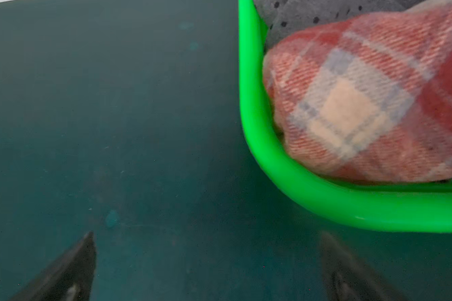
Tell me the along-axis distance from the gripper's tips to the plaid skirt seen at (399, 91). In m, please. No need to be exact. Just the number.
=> 0.04
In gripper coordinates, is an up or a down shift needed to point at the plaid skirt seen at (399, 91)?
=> up
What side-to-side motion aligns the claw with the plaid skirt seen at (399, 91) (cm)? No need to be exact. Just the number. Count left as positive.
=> -10
